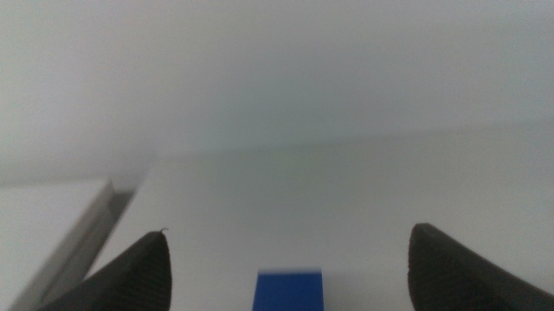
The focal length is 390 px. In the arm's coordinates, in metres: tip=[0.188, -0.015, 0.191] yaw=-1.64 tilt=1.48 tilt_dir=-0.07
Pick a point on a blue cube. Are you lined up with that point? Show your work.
Blue cube: at (288, 290)
Where the gripper would land if it went straight down: below the image
Error right in the image ≈ -0.002 m
Error up in the image ≈ 0.125 m
Image right, in the arm's axes = (cos(yaw), sin(yaw)) = (cos(-1.64), sin(-1.64)) = (-0.069, -0.998)
Image up, in the arm's axes = (-sin(yaw), cos(yaw)) = (0.998, -0.069)
Move = error right × image right + error up × image up = -0.002 × (-0.069, -0.998) + 0.125 × (0.998, -0.069) = (0.125, -0.007) m
Target = tip + move = (0.188, -0.015) + (0.125, -0.007) = (0.313, -0.022) m
Length of the move = √(0.125² + (-0.007)²) = 0.125 m
Lined up (within 0.02 m)? 0.125 ≥ 0.02, so no
